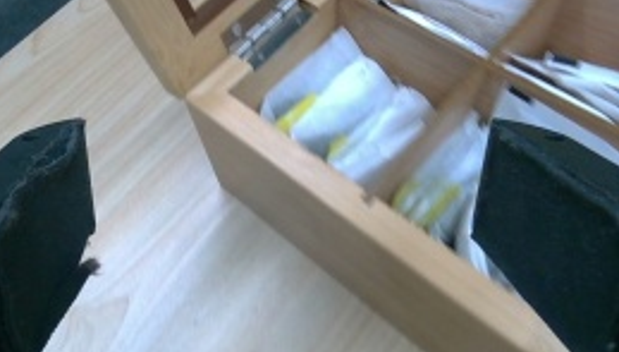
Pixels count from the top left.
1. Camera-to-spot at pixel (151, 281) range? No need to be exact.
Maybe 9in.
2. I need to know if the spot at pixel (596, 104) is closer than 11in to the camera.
yep
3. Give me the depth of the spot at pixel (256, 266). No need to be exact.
9in.
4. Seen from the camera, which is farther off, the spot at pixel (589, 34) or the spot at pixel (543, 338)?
The spot at pixel (589, 34) sits farther back.
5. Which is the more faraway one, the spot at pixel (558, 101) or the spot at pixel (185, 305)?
That's the spot at pixel (185, 305).
